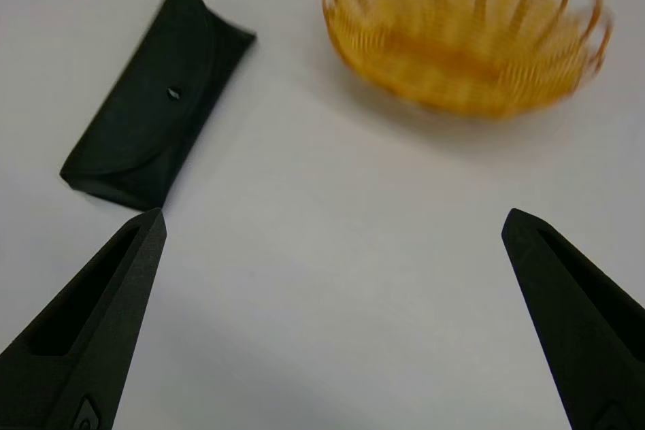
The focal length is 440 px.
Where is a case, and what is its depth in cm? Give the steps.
Location: (155, 109)
Endpoints: (117, 80), (200, 131)
Span in pixels = √((200 - 117)² + (131 - 80)²) = 97 px
Physical span ≈ 7.1 cm
Depth = focal length · physical span / span in pixels = 440 · 7.1 / 97 = 32.2 cm
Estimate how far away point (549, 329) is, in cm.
10.2
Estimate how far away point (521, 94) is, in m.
0.283
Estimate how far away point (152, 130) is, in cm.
31.2
